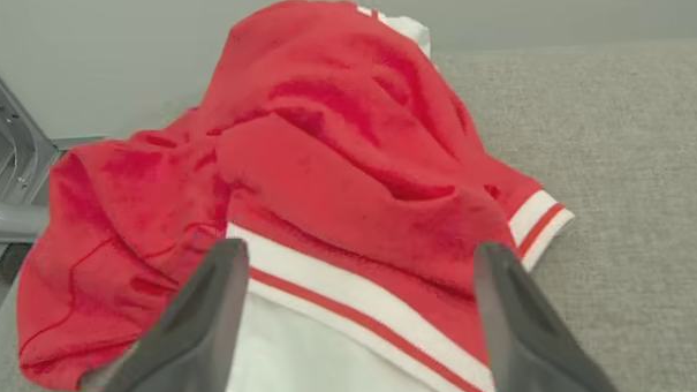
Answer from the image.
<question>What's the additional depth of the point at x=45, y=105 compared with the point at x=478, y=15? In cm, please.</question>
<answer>13.1 cm</answer>
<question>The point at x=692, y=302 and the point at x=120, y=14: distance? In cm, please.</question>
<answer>58.9 cm</answer>
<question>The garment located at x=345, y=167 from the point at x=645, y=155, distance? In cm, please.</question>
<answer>13.6 cm</answer>
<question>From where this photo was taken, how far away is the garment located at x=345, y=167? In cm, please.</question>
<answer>17.5 cm</answer>
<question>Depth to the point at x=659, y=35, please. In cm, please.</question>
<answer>56.6 cm</answer>
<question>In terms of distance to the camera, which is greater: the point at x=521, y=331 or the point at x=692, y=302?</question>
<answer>the point at x=692, y=302</answer>
